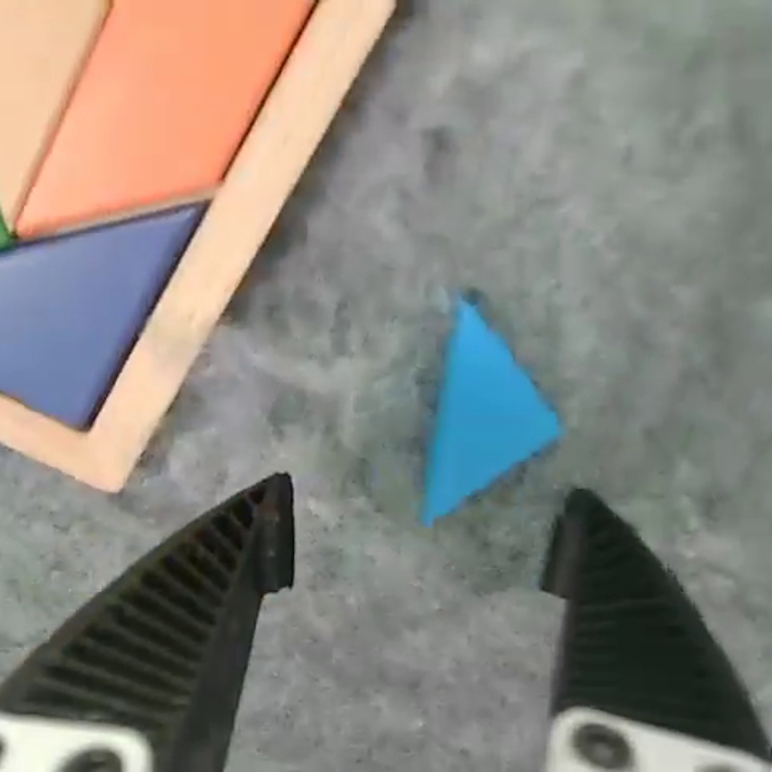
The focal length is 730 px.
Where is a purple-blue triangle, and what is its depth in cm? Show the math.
Location: (37, 320)
Edge pixels: (12, 244), (49, 415)
Size in the image = √((49 - 12)² + (415 - 244)²) = 175 px
Physical size ≈ 3.1 cm
Depth = focal length × physical size / size in the image = 730 × 3.1 / 175 = 12.9 cm
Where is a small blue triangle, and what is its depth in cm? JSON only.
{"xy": [496, 418], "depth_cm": 14.0}
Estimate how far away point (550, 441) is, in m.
0.150
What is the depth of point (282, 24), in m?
0.111
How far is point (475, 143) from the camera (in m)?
0.127
